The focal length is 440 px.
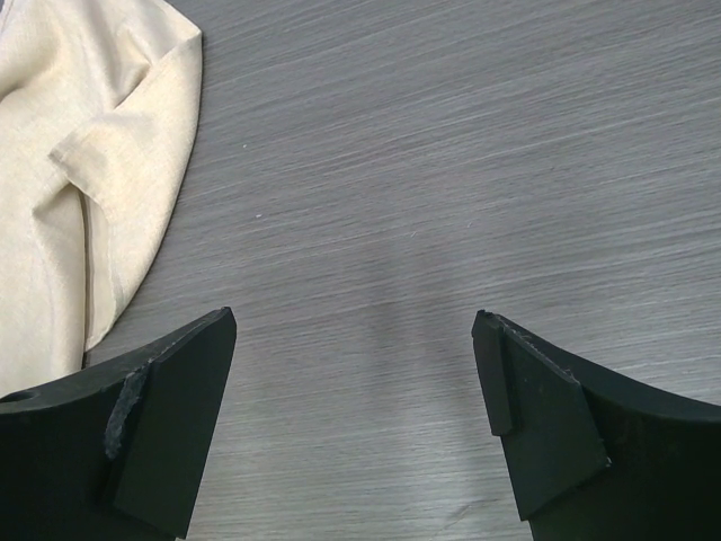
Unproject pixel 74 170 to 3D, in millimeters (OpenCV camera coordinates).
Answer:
(-249, -86, 378)

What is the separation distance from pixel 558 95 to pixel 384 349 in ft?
0.700

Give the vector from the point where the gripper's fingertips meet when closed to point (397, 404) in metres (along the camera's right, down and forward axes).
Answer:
(0.026, 0.071, 0.144)

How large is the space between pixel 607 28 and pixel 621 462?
333 millimetres

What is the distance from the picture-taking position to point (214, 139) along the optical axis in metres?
0.374

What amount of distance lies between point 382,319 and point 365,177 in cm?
10.7

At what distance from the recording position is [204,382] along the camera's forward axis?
0.401 ft

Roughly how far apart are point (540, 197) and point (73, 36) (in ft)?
1.443

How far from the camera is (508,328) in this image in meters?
0.126

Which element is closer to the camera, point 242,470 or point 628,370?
point 628,370

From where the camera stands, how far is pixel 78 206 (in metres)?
0.386

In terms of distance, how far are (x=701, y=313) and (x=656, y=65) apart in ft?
0.541

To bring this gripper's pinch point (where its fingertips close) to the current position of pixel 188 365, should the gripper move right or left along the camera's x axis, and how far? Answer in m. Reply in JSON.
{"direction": "left", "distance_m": 0.041}

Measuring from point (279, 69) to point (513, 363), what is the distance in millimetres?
336

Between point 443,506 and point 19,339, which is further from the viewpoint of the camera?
point 19,339

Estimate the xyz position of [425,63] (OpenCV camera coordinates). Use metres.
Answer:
(0.048, -0.158, 0.335)

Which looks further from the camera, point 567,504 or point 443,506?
point 443,506

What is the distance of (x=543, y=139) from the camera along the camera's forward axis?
0.301m

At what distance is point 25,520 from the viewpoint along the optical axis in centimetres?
6.3

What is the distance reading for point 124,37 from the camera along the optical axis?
0.402 metres

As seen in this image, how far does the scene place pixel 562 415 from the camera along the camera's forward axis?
8.9 centimetres

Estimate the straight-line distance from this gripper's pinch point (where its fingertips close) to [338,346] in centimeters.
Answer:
16.7

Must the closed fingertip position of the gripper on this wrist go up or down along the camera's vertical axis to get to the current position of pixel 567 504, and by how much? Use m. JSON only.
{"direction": "down", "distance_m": 0.029}

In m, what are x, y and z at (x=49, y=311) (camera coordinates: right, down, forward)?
(-0.277, 0.037, 0.386)

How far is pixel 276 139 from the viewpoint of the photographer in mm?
357

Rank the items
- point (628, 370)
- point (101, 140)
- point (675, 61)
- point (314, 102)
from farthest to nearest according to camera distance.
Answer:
point (101, 140), point (314, 102), point (675, 61), point (628, 370)

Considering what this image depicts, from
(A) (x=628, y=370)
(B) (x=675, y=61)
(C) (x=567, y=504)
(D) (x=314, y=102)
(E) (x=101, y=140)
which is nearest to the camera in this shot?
(C) (x=567, y=504)
